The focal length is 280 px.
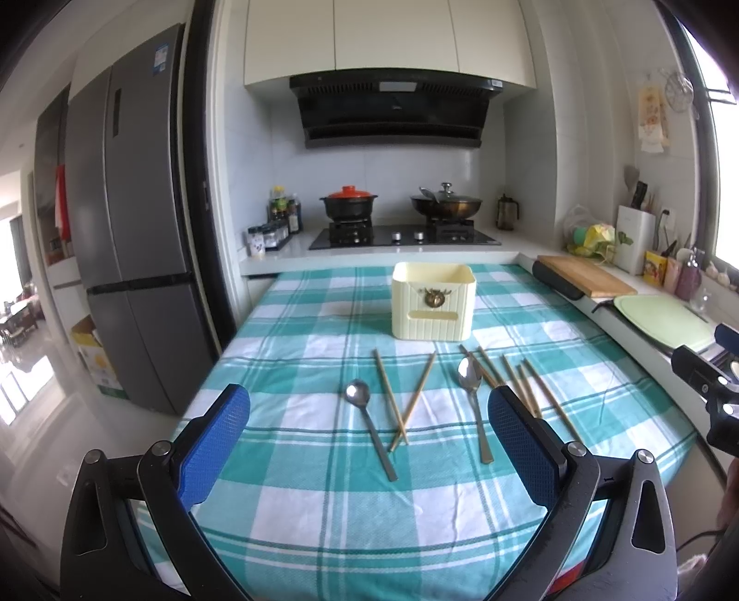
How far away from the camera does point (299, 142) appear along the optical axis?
1283 mm

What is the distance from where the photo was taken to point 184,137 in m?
0.687

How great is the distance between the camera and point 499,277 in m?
0.863

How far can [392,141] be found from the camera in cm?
121.9

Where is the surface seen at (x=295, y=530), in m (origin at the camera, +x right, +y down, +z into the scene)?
(-0.076, 0.237, 0.227)

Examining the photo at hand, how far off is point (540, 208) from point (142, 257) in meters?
1.712

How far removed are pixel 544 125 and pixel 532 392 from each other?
114.9 cm

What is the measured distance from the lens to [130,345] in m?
1.052

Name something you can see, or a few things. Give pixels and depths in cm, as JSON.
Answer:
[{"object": "cream utensil holder", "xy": [434, 302], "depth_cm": 52.0}, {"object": "teal checked tablecloth", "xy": [324, 499], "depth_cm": 26.7}, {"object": "grey fridge", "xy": [124, 278], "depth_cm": 90.8}]

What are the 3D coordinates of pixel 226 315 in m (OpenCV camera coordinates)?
(-0.519, 0.033, 0.965)

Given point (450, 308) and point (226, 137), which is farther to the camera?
point (226, 137)

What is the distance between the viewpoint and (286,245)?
1154 mm

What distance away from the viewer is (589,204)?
2.935 feet

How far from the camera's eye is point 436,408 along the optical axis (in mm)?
394

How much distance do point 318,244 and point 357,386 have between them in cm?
77.9

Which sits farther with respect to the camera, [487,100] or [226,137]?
[487,100]

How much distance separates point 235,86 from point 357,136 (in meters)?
0.637
